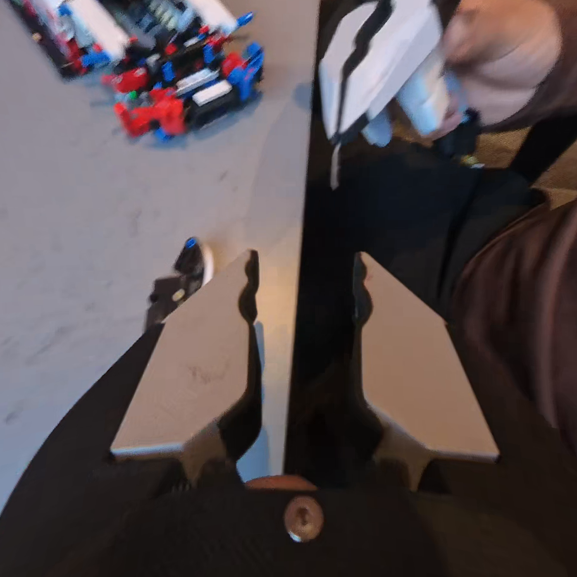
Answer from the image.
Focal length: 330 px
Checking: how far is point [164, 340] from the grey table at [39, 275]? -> 169mm
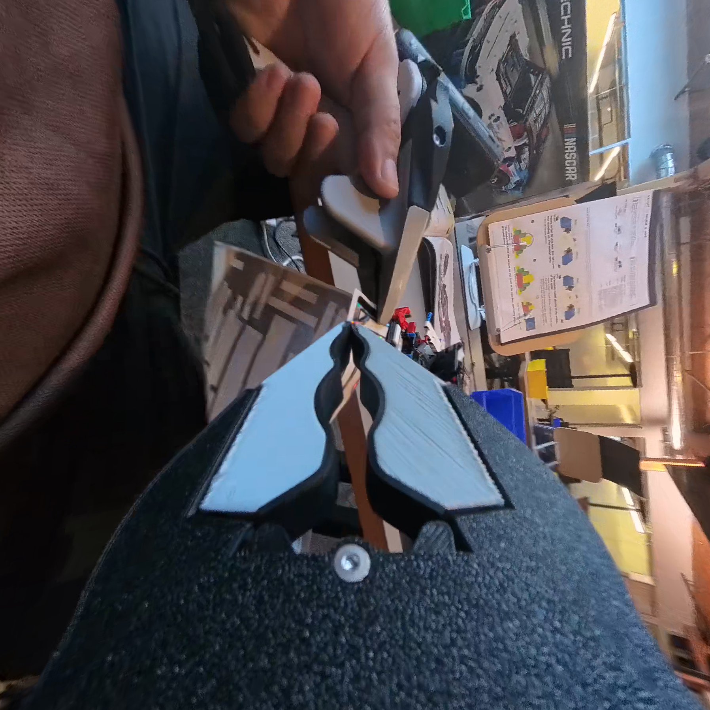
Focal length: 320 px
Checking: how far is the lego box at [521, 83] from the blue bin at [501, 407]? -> 733mm
